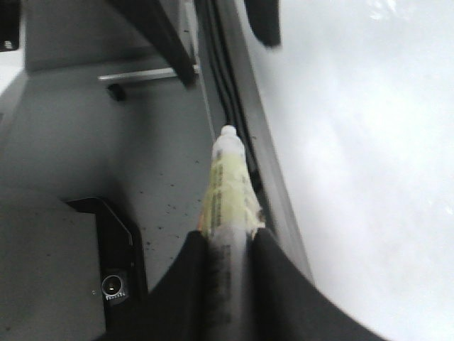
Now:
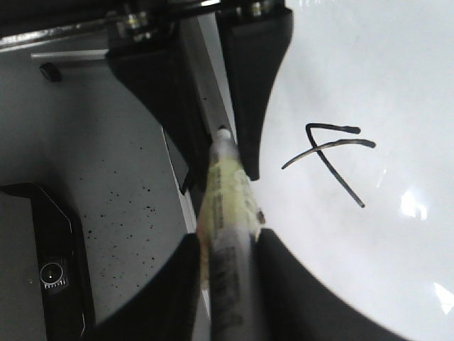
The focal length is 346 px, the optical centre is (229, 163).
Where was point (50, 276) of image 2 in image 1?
[111, 288]
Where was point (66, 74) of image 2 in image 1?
[130, 94]
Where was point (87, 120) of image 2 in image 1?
[147, 136]
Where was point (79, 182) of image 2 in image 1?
[139, 196]
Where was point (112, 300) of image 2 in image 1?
hidden
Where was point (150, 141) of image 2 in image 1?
[205, 155]
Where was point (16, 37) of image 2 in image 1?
moved
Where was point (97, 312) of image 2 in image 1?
hidden
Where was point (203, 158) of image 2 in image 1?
moved
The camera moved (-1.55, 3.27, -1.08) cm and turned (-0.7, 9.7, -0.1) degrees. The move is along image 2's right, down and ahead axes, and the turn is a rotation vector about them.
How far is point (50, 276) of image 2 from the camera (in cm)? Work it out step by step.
Match in image 1: (111, 288)
Lens distortion: small
Corrected for the turn = (111, 288) rotated by (0.7, -9.7, 0.1) degrees = (41, 292)
Parallax in y = 292 - 276 = 16 px
Pixels from centre = 292 - 163 = 129 px
Depth = (focal length * move down - pixels from centre * move ahead) / parallax = (346 * 3.27 - 129 * (-1.08)) / 16 = (1131.42 - (-139.32)) / 16 = 1270.74 / 16 = 79.4 cm
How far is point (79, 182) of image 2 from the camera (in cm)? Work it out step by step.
Match in image 1: (139, 196)
Lens distortion: small
Corrected for the turn = (139, 196) rotated by (0.7, -9.7, 0.1) degrees = (73, 193)
Parallax in y = 193 - 182 = 11 px
Pixels from centre = 193 - 163 = 30 px
Depth = (focal length * move down - pixels from centre * move ahead) / parallax = (346 * 3.27 - 30 * (-1.08)) / 11 = (1131.42 - (-32.4)) / 11 = 1163.82 / 11 = 105.8 cm
